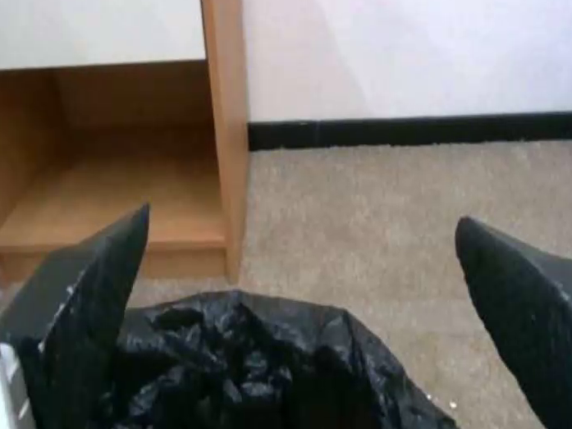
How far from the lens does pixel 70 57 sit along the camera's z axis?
18.34 inches

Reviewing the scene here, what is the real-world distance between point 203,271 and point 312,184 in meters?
0.279

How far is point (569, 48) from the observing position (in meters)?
0.810

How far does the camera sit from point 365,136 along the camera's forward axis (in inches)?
34.87

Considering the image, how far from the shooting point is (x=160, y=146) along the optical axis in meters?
0.774

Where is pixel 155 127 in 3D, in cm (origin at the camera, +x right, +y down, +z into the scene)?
(-27.1, -13.5, 82.3)

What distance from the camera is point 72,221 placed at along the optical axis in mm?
629

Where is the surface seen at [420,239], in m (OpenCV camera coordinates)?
(0.234, 0.033, 0.707)

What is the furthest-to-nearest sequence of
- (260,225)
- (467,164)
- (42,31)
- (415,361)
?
(467,164) > (260,225) > (415,361) > (42,31)

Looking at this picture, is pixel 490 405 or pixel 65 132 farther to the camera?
pixel 65 132

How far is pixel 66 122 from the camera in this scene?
0.817m

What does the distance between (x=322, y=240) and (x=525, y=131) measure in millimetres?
523

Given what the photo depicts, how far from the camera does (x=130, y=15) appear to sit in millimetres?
446

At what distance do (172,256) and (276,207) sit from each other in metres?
0.220

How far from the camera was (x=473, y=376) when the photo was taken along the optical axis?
53.2 cm

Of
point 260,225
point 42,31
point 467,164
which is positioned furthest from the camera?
point 467,164

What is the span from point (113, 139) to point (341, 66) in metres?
0.473

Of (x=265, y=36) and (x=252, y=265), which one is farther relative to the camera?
(x=265, y=36)

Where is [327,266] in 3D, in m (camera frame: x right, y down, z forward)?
(0.069, 0.065, 0.666)

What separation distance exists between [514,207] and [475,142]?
0.179 m

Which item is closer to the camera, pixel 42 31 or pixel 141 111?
pixel 42 31

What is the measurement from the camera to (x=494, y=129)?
2.908ft

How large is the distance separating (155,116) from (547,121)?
0.838 m
